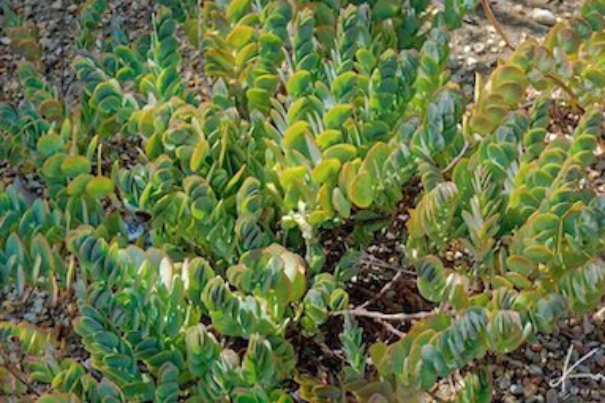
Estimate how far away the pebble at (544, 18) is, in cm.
318.0
